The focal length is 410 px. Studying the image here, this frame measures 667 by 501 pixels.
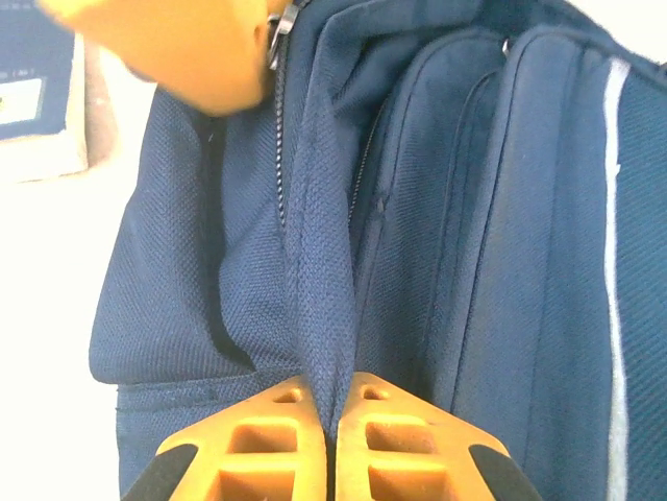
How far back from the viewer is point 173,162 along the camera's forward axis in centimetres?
10.7

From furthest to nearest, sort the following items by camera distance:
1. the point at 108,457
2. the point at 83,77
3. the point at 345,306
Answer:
the point at 83,77 → the point at 108,457 → the point at 345,306

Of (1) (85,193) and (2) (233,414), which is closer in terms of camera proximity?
(2) (233,414)

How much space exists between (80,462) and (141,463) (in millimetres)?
78

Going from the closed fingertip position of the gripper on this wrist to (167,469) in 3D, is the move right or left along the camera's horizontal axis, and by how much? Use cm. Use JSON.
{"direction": "left", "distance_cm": 2.4}

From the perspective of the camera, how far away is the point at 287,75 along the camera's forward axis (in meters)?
0.103

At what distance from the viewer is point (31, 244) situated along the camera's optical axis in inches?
7.51

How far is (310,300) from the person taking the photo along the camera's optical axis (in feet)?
0.254

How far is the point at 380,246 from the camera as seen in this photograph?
0.401ft

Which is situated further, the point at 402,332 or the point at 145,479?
the point at 402,332

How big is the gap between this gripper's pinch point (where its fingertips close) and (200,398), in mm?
33

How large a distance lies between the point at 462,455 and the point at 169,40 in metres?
0.086

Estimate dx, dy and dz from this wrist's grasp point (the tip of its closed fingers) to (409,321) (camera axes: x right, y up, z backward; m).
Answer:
(0.022, 0.012, -0.026)

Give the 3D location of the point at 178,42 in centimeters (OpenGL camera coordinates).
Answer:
(-2.8, 3.8, -7.6)

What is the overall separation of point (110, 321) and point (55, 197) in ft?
0.444

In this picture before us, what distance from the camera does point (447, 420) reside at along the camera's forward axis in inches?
2.79

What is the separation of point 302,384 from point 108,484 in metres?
0.125

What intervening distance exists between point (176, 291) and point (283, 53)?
64 millimetres

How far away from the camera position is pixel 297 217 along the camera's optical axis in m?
0.083

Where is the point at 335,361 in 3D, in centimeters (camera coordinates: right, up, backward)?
(0.1, -2.1, -7.5)

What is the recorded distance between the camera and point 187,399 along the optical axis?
0.327 feet

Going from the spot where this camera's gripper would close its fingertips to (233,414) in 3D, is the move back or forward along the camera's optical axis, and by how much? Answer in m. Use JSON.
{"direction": "back", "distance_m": 0.021}

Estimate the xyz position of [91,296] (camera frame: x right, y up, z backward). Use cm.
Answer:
(-10.9, -2.2, -18.6)

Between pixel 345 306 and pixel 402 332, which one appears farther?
pixel 402 332

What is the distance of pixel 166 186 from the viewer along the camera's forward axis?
0.347 ft

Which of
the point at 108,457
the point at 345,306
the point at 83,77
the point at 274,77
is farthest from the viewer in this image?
the point at 83,77

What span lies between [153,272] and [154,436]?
1.62 inches
